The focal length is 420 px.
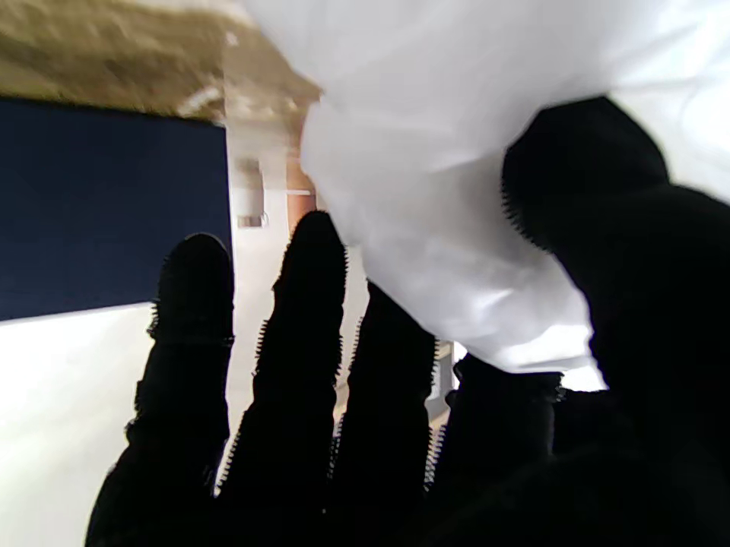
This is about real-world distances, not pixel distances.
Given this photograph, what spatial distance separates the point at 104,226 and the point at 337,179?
0.110m

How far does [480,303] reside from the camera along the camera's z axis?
0.293 feet

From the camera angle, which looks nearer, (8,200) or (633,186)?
(633,186)

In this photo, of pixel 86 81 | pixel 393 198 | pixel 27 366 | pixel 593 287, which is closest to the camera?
pixel 593 287

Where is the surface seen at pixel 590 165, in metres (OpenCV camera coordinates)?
(0.038, -0.018, 0.069)

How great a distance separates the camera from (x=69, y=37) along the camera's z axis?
3.79 inches

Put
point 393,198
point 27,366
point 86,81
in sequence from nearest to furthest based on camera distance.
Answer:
point 393,198, point 86,81, point 27,366

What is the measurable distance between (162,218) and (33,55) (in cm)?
6.9

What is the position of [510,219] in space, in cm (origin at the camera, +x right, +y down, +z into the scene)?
(3.0, -1.1, 8.4)

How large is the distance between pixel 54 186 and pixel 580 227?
0.163 meters

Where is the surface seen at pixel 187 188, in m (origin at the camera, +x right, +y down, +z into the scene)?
(-0.073, -0.035, 0.172)

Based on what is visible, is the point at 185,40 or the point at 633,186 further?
the point at 185,40

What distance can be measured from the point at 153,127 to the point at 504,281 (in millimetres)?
147

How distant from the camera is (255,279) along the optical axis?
2.215 feet

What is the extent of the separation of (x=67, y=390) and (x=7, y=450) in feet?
0.257

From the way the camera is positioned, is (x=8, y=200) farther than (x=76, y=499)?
No

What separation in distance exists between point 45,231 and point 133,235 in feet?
0.090

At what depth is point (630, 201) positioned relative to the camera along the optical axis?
0.062 metres

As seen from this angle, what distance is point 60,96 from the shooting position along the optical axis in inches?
5.49

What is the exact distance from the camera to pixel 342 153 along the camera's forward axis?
8.9cm

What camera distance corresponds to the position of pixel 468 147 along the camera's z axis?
83 mm

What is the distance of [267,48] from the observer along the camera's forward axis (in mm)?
107

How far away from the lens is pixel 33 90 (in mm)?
130
